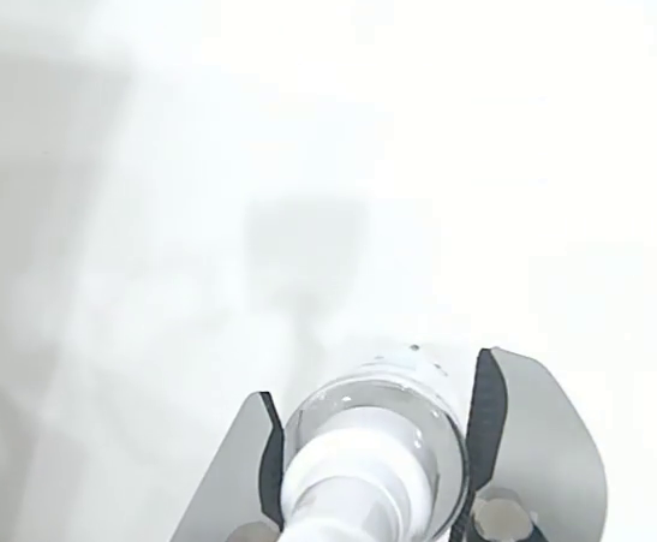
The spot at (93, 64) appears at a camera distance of 0.239 m.
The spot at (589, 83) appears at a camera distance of 0.211 m.
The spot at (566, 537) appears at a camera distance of 0.080 m.
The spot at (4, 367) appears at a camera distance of 0.234 m.
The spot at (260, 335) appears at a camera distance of 0.219 m.
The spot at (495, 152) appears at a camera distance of 0.213 m.
